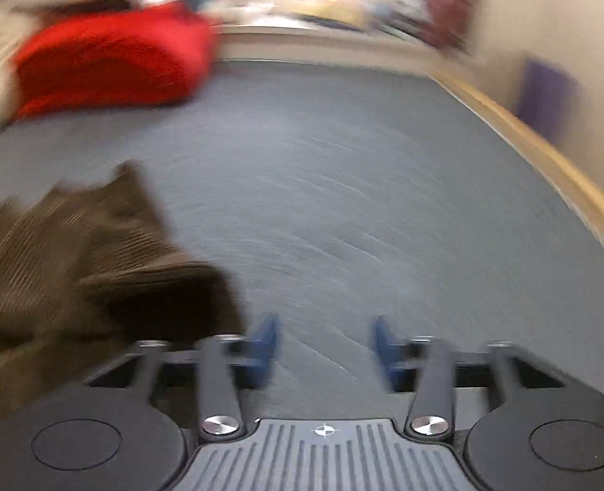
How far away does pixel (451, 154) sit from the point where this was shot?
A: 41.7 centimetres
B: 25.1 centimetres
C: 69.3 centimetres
C

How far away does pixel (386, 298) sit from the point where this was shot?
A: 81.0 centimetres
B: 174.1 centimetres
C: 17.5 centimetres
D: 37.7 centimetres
D

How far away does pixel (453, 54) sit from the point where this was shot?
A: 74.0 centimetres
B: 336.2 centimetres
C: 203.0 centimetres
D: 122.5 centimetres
D

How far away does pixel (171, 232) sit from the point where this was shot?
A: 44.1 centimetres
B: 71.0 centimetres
A

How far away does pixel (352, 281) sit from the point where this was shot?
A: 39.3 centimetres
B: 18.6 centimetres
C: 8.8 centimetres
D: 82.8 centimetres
A

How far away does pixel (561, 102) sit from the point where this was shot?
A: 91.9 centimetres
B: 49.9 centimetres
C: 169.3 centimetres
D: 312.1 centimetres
A

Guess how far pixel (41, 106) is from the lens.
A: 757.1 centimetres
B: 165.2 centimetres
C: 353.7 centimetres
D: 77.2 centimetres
D

